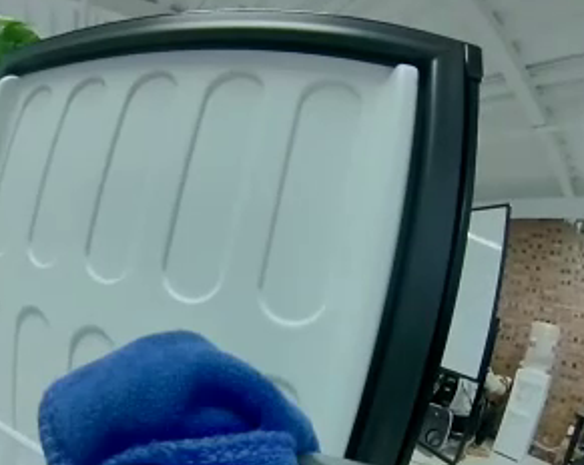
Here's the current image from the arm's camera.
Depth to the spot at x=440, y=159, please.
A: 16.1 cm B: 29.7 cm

A

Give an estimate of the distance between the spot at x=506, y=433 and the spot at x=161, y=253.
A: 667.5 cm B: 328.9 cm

B

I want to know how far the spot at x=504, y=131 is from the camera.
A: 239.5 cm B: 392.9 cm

A

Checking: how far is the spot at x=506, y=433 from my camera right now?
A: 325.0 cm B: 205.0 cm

B

